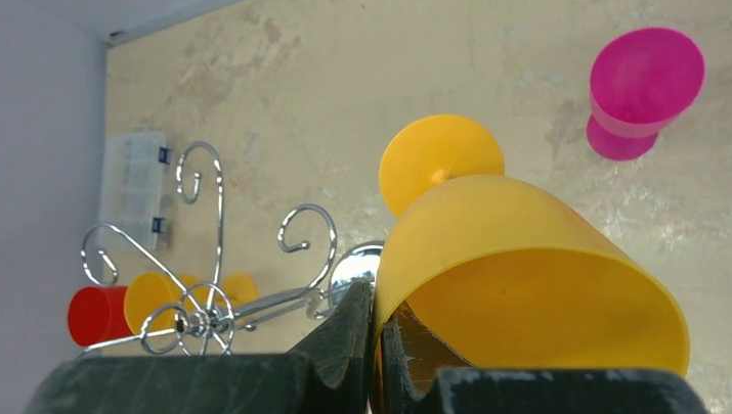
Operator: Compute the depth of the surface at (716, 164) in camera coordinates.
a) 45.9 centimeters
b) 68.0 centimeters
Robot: a) 45.9 centimeters
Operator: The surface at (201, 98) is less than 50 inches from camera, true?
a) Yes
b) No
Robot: a) Yes
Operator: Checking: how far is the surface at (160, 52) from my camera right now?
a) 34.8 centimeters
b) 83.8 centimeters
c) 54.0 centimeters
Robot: b) 83.8 centimeters
